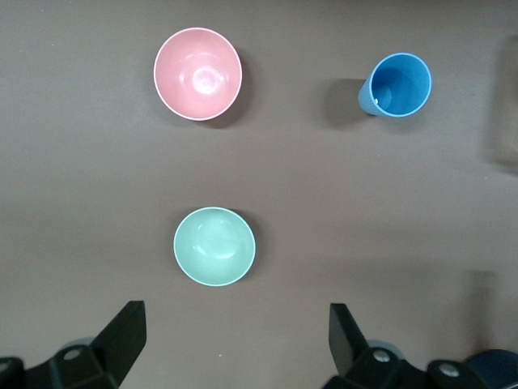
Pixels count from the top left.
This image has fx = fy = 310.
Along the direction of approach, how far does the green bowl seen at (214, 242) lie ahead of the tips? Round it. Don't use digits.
Thirty-nine centimetres

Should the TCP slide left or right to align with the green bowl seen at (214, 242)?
Left

